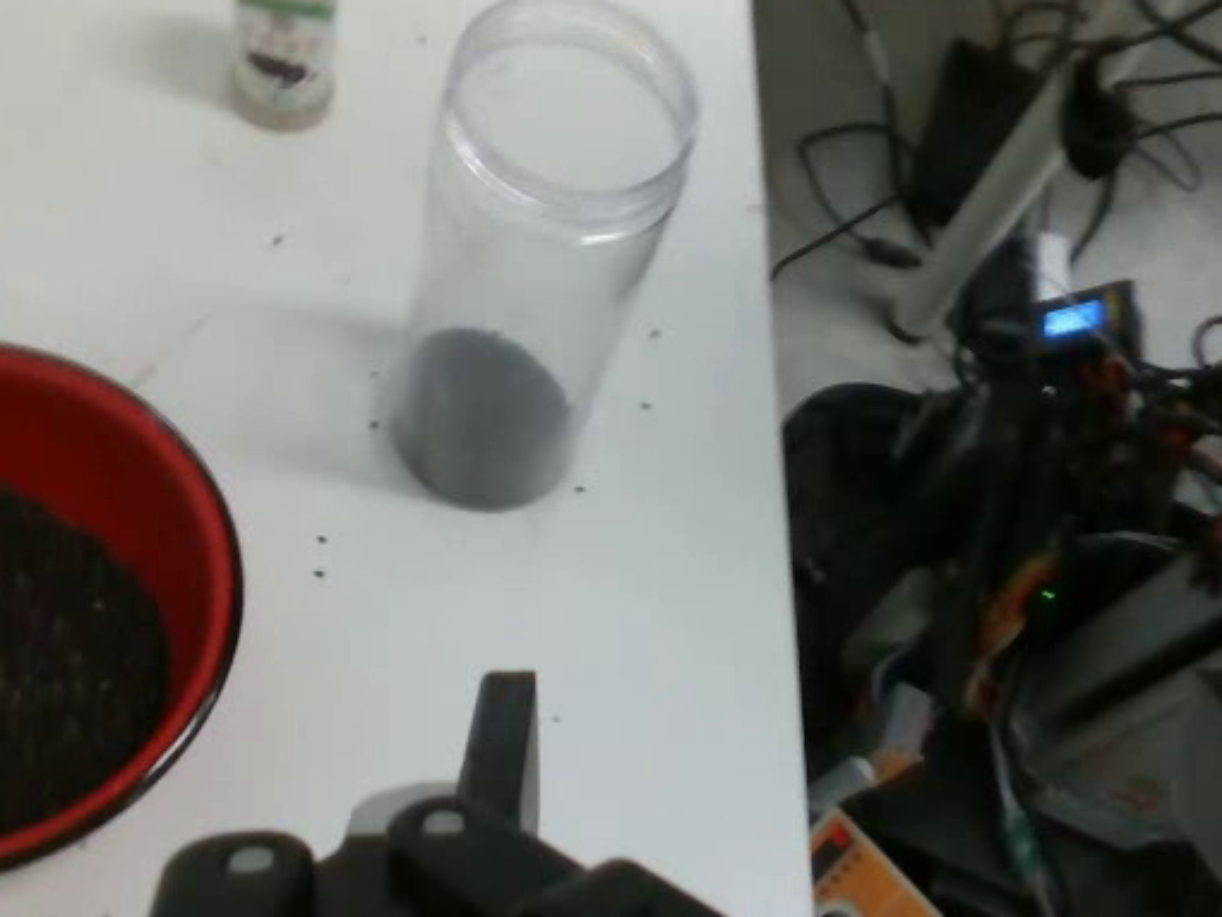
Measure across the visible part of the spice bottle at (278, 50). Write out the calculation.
Physical size ≈ 3.3 cm
Edge pixels: (236, 49), (332, 52)
Size in pixels = √((332 - 236)² + (52 - 49)²) = 96 px
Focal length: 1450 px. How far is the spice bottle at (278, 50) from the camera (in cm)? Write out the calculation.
Distance from the camera = focal length × physical size / size in pixels = 1450 × 3.3 / 96 = 49.8 cm
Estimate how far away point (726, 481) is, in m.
0.527
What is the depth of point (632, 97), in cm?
37.2
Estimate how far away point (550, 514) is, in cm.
50.6
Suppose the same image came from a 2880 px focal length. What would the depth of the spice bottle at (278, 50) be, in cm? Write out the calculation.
Distance from the camera = focal length × physical size / size in pixels = 2880 × 3.3 / 96 = 99.0 cm
